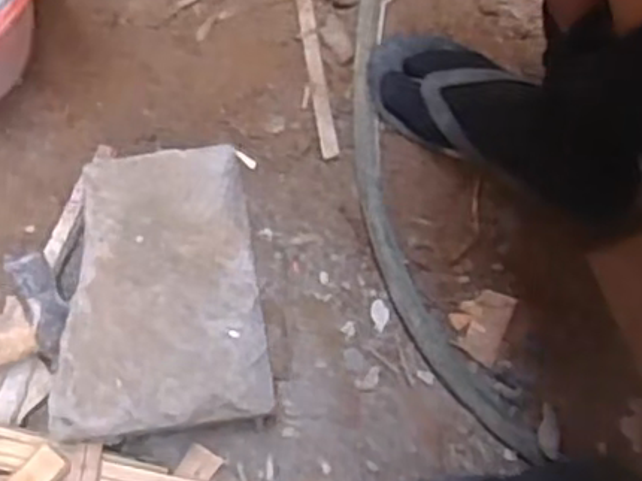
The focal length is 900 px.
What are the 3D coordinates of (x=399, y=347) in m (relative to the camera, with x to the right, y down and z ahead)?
(0.068, 0.094, 0.802)

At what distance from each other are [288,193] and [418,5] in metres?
0.229

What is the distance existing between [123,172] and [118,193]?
1.7 cm

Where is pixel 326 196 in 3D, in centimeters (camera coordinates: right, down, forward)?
(0.4, -4.1, 83.8)

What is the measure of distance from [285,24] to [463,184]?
8.95 inches

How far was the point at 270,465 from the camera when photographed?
0.742m

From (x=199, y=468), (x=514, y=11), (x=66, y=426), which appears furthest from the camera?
(x=514, y=11)

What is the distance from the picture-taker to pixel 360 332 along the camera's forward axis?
797 mm

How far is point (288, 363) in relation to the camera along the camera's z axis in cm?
76.6

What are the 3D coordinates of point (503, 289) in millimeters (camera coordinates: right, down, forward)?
(162, 43, 819)

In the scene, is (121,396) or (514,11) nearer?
(121,396)

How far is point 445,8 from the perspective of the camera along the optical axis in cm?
89.5

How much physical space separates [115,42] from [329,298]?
0.310 m

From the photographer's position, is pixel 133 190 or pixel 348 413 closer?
pixel 133 190

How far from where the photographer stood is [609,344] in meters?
0.800

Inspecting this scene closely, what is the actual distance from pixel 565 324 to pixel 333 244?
21.4cm

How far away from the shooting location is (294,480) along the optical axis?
74.1 centimetres

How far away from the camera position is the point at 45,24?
2.706ft

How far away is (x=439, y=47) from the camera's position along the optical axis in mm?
860

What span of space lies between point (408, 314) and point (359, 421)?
0.348ft

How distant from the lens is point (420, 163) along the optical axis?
2.775ft

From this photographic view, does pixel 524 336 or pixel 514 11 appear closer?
pixel 524 336

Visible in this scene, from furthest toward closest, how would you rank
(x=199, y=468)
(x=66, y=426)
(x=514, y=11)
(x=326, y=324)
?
(x=514, y=11), (x=326, y=324), (x=199, y=468), (x=66, y=426)
